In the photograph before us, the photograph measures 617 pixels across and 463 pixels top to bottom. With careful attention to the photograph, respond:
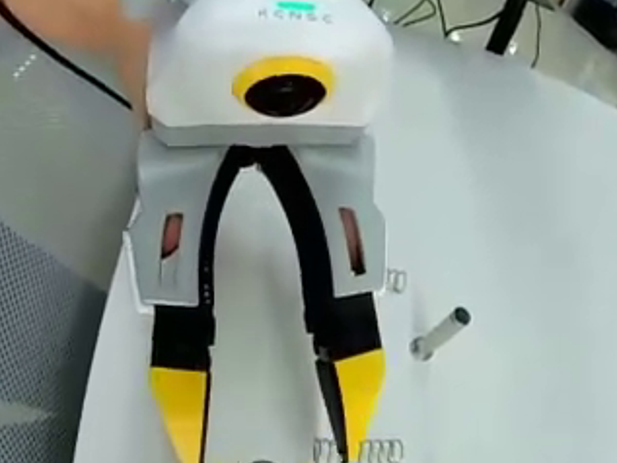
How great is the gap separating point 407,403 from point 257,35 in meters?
0.226

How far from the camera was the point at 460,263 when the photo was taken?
1.012ft

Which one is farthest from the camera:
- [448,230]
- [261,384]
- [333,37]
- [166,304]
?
[448,230]

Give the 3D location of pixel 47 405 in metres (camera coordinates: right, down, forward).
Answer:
(-0.164, 0.106, 0.205)

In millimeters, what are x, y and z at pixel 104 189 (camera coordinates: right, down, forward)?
(-151, -36, 283)

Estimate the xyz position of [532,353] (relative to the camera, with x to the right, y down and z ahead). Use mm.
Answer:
(176, 85, 275)

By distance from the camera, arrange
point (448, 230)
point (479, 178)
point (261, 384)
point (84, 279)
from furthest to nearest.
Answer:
point (479, 178) → point (448, 230) → point (84, 279) → point (261, 384)

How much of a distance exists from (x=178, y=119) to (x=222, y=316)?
160 millimetres

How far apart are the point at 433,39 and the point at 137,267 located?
550mm

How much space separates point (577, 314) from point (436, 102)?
0.261 m

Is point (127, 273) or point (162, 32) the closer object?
point (162, 32)

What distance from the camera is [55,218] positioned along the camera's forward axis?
238 mm

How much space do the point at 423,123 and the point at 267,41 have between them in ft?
1.125

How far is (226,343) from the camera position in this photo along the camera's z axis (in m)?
0.241

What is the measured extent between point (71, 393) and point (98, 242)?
112 mm

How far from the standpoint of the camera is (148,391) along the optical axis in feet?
0.706

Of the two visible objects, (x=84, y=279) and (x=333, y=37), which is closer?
(x=333, y=37)

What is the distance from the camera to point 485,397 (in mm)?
249

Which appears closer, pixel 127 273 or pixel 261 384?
pixel 261 384

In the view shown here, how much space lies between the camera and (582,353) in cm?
28.5

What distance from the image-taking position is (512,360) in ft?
0.882

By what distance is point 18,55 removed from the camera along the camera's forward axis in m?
0.204

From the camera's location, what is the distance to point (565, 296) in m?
0.313
